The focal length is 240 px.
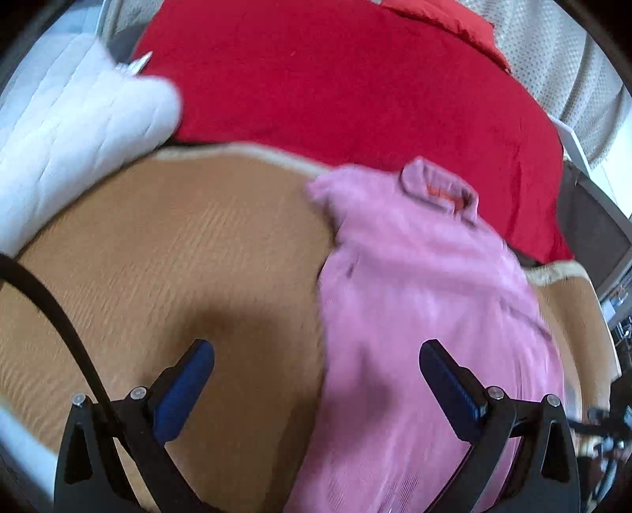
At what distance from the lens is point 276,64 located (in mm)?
350

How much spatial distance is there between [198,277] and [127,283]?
62 millimetres

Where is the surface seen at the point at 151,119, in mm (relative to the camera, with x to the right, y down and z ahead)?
(-227, -208, 224)

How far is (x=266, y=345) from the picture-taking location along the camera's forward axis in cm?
15.9

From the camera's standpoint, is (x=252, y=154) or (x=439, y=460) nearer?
(x=439, y=460)

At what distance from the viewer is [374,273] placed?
23.4 centimetres

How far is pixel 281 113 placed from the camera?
0.403m

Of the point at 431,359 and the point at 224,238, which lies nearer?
the point at 431,359

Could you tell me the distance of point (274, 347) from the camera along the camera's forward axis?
16.0 centimetres

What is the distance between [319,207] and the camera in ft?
0.946

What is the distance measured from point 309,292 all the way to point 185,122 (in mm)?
412

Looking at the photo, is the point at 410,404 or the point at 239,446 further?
the point at 410,404

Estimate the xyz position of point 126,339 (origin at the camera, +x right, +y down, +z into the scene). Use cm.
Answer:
(-13.2, 4.5, 12.4)

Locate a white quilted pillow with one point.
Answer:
[71, 138]

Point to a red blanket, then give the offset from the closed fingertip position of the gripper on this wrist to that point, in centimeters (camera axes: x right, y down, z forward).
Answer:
(336, 79), offset (3.4, -41.7, 24.1)

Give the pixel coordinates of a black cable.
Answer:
[51,315]

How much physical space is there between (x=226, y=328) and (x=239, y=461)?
0.090 metres

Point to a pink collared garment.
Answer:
(415,284)

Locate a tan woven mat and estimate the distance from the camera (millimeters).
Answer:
(166,252), 178 millimeters

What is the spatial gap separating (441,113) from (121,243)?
0.588 metres

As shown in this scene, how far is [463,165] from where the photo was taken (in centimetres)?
44.4

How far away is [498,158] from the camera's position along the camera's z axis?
430 millimetres
